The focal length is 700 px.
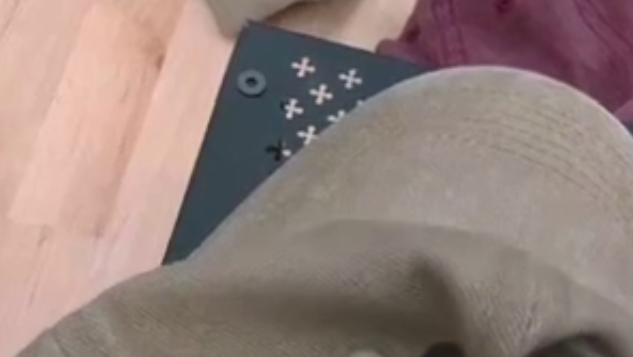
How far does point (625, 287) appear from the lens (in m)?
0.11

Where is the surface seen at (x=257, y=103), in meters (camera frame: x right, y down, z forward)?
(-0.018, -0.024, 0.239)

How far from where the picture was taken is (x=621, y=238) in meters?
0.11

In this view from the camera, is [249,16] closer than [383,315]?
No

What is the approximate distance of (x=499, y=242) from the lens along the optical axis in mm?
106

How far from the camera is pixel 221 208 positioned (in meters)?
0.22

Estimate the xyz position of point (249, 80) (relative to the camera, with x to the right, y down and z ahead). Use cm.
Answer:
(-2.1, -3.2, 24.2)

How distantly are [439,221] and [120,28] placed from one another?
33.3 centimetres

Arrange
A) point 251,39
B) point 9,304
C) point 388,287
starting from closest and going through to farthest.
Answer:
point 388,287, point 251,39, point 9,304

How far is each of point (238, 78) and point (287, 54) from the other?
0.062ft

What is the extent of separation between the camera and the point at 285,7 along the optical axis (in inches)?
15.87

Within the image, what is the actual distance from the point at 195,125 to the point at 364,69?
16.2 cm

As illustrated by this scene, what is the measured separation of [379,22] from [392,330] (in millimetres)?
332

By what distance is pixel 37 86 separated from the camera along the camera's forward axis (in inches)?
15.46

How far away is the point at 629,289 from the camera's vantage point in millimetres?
106

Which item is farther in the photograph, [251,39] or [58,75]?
[58,75]

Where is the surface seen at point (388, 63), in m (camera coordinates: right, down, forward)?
(0.026, -0.040, 0.247)

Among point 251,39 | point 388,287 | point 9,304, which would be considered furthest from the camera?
point 9,304

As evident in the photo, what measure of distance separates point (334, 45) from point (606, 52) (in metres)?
0.17

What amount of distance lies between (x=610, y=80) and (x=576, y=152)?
247 mm

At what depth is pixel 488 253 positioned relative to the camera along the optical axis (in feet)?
0.34

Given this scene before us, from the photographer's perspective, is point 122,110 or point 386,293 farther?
point 122,110

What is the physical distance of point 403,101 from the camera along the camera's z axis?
0.454 feet
